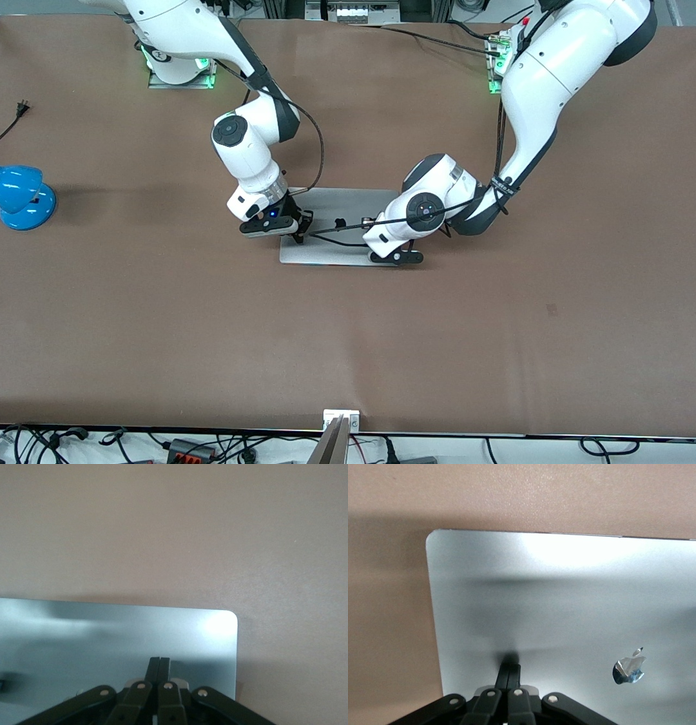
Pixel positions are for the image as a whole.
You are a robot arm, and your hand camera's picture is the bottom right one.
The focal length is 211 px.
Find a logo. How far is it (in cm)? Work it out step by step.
Pixel: (630, 666)
Edges: (614, 679), (644, 661)
Size in pixels = sqrt((644 - 614)^2 + (679 - 661)^2) = 35 px
Physical size ≈ 3.2 cm
Distance from the camera = focal length * physical size / size in pixels = 211 * 3.2 / 35 = 19.3 cm
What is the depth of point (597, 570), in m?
0.150
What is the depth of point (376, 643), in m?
0.149
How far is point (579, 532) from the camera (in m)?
0.143
